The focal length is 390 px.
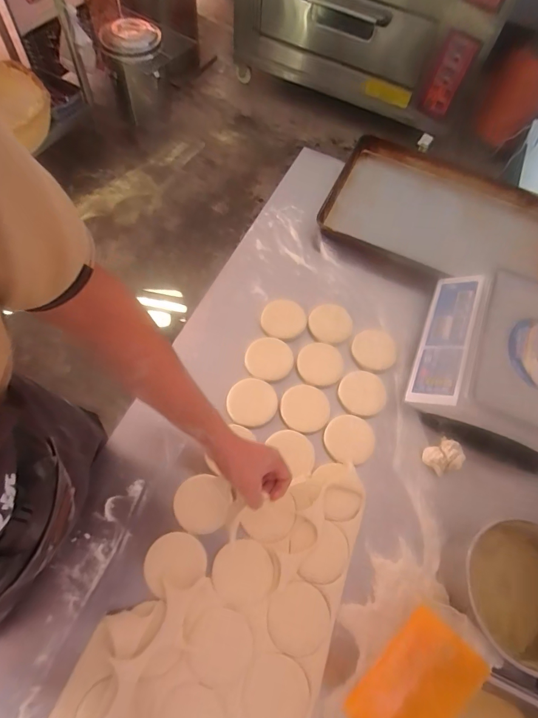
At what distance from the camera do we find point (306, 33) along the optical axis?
2.234 meters

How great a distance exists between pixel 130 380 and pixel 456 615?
0.585 metres

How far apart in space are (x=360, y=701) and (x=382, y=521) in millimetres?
254

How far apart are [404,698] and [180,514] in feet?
1.294

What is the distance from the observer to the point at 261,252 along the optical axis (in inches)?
37.71

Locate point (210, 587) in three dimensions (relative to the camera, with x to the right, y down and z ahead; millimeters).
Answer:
(-94, 366, 623)

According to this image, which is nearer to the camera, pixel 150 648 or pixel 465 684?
pixel 465 684

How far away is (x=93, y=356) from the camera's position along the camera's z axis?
482 mm

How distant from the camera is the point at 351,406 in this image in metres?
0.779

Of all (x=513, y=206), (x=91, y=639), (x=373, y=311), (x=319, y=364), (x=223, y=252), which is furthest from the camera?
(x=223, y=252)

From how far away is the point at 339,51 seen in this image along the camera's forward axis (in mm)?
2220

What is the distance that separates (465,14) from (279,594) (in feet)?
9.346

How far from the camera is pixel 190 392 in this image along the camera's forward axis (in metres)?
0.502

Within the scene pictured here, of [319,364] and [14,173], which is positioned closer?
[14,173]

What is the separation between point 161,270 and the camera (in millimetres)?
2068

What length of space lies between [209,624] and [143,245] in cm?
186.2

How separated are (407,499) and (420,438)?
124 mm

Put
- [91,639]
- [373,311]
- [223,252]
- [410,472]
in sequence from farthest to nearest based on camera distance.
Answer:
[223,252], [373,311], [410,472], [91,639]

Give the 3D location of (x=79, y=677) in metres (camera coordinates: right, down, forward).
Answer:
(-0.264, 0.442, 0.542)

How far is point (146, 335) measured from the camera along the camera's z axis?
0.468 meters

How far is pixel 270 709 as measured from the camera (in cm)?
55.4

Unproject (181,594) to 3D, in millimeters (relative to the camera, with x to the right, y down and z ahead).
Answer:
(-138, 372, 616)

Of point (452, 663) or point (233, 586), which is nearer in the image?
point (452, 663)
